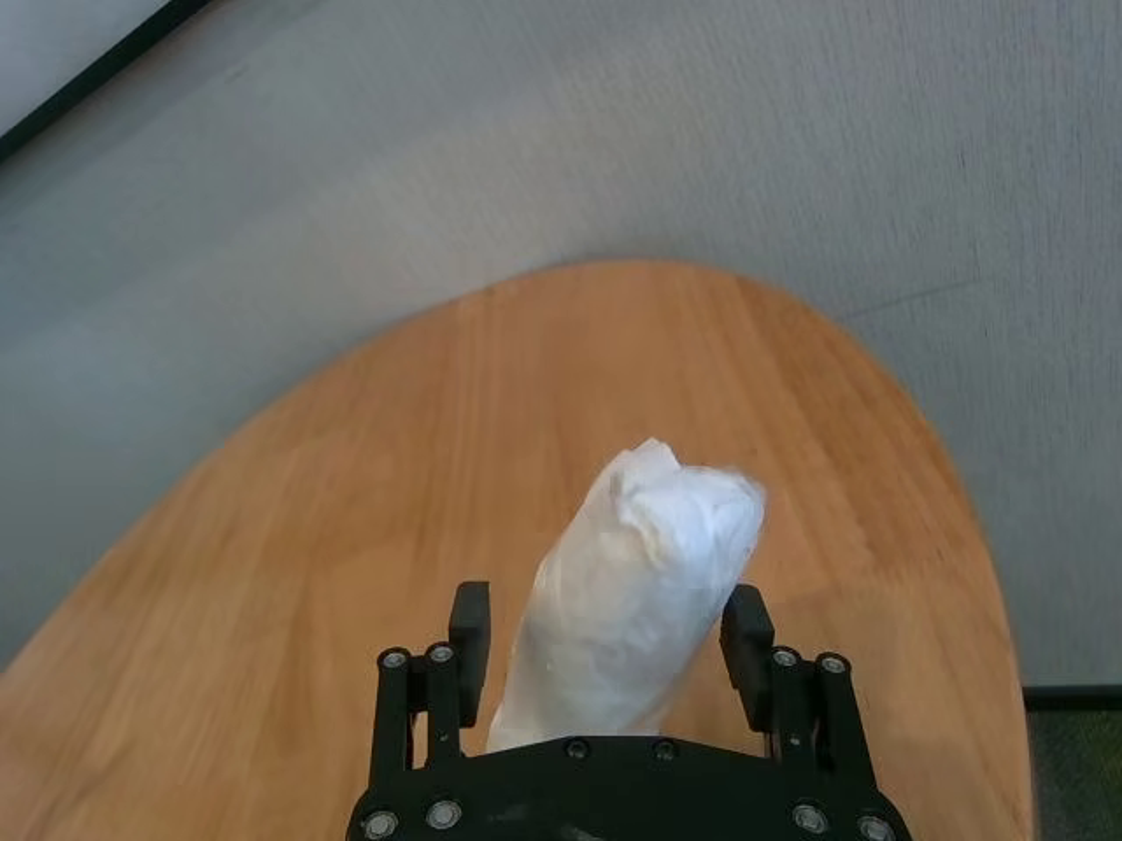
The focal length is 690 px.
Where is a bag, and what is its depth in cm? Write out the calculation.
Pixel: (632, 598)
Edges: (539, 568), (692, 653)
Span in pixels = sqrt((692 - 539)^2 + (653 - 568)^2) = 175 px
True span ≈ 3.6 cm
Depth = focal length * true span / span in pixels = 690 * 3.6 / 175 = 14.2 cm
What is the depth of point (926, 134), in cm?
39.4
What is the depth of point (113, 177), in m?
0.524
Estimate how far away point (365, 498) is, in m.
0.407
